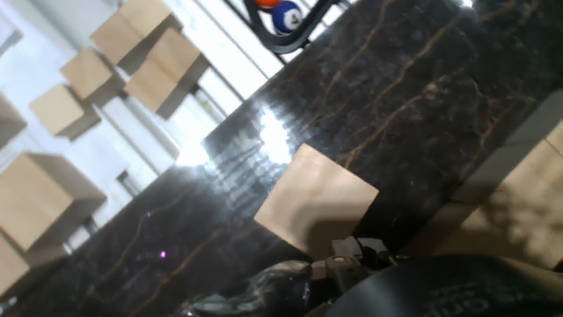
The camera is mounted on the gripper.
The block at (319, 199) has a width of 0.057 metres.
The camera sees the block at (319, 199) at a depth of 0.255 metres.
